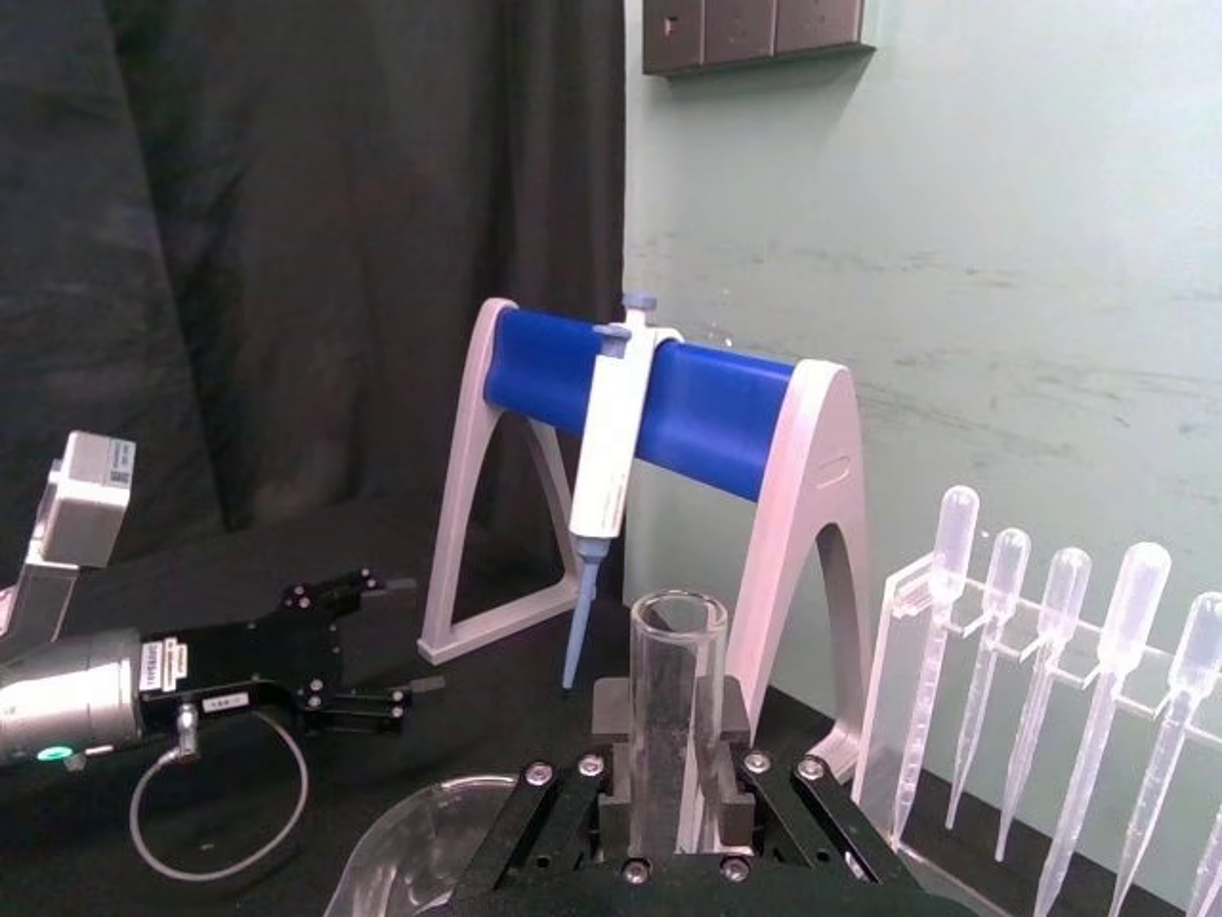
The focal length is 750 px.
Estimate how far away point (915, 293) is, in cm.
71.5
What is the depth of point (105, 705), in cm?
35.8
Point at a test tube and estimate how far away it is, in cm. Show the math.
Location: (676, 679)
Opposite edges: (630, 722), (719, 723)
Span in pixels = √((719 − 630)² + (723 − 722)²) = 89 px
Real span ≈ 1.7 cm
Distance = focal length × real span / span in pixels = 750 × 1.7 / 89 = 14.3 cm
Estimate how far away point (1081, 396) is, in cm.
63.5
